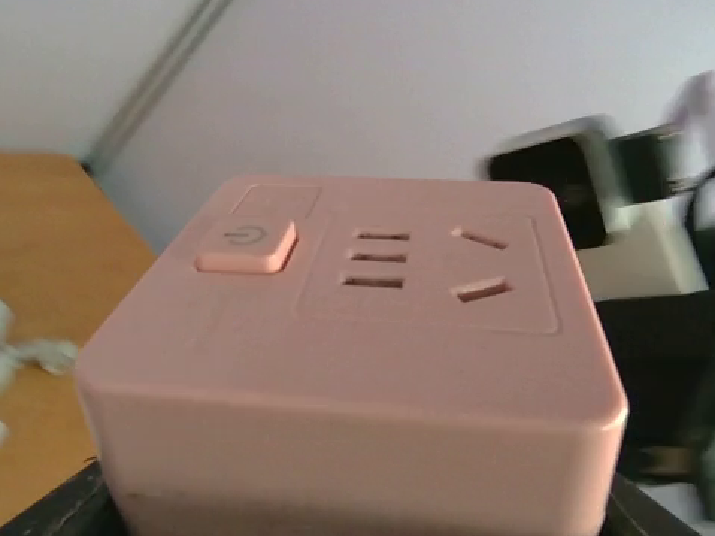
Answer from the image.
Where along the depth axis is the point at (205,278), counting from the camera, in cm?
About 7.8 cm.
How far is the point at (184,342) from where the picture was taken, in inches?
About 2.6 in.
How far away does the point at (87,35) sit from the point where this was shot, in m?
About 0.672 m.
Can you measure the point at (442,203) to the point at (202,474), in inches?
About 2.1 in.
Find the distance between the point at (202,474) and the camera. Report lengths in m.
About 0.066 m.
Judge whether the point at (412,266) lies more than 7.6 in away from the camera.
No.
